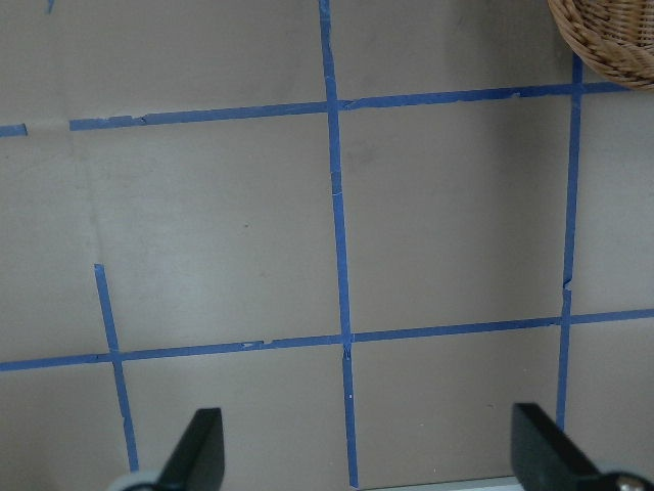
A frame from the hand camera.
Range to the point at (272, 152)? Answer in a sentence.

Measured from the camera, the point at (272, 152) is 46.2 cm away.

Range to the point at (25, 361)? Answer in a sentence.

Measured from the camera, the point at (25, 361) is 50.4 cm away.

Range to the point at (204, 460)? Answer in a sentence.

Measured from the camera, the point at (204, 460) is 12.5 cm away.

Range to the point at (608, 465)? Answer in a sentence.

Measured from the camera, the point at (608, 465) is 56.1 cm away.

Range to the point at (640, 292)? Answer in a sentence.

Measured from the camera, the point at (640, 292) is 51.2 cm away.

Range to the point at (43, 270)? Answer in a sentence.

Measured from the camera, the point at (43, 270) is 48.2 cm away.

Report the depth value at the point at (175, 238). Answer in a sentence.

The camera is separated from the point at (175, 238) by 47.9 cm.

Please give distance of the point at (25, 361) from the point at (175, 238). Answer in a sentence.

From the point at (25, 361) to the point at (175, 238) it is 21.5 cm.

